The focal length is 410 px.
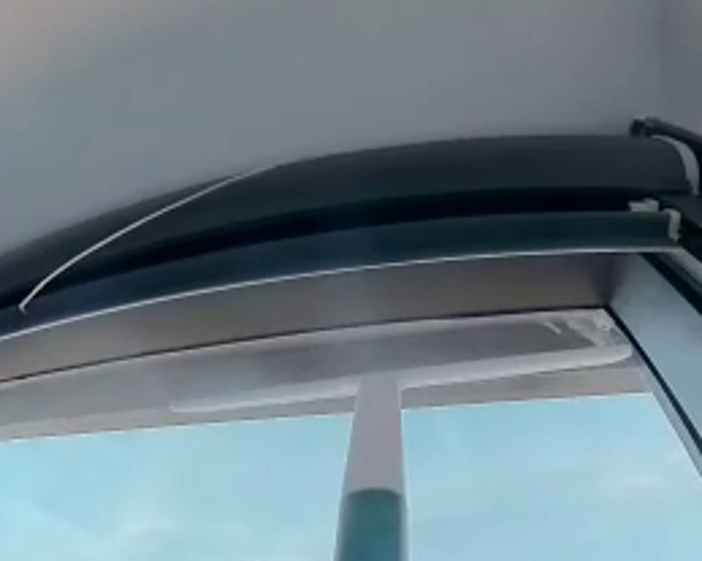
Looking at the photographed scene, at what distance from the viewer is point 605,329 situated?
0.838 feet

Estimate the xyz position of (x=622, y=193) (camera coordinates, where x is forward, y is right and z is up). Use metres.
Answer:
(0.207, 0.145, 0.055)

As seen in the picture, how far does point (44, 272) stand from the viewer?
24.7 centimetres

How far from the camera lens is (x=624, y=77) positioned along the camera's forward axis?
270mm

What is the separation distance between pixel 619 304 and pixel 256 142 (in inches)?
11.15

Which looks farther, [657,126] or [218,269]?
[657,126]

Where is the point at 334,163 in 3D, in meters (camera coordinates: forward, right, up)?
(0.240, -0.009, 0.066)

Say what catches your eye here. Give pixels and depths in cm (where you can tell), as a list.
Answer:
- glass (575, 494)
- blade (304, 364): 32.5 cm
- pale shaft (375, 432)

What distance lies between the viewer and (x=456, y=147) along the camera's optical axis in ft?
0.77

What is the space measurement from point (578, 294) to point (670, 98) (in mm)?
176

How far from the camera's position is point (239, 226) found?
22.8 centimetres

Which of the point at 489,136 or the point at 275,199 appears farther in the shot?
the point at 489,136

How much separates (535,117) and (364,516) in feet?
0.97

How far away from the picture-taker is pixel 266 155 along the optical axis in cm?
32.5

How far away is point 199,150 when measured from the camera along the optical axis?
32.5 cm

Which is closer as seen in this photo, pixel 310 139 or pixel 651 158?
pixel 651 158

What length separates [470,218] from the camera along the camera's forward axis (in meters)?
0.21

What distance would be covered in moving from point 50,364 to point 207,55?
291 millimetres
